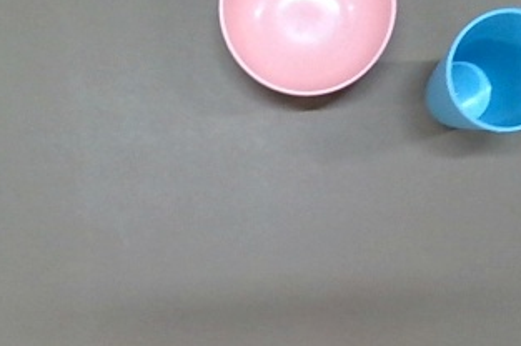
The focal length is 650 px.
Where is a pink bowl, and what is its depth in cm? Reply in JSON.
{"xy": [307, 5], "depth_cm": 52.7}
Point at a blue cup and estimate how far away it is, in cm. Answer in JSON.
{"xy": [503, 72], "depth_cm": 50.8}
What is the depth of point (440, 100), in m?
0.482
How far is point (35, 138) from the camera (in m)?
0.558
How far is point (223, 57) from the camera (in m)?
0.546
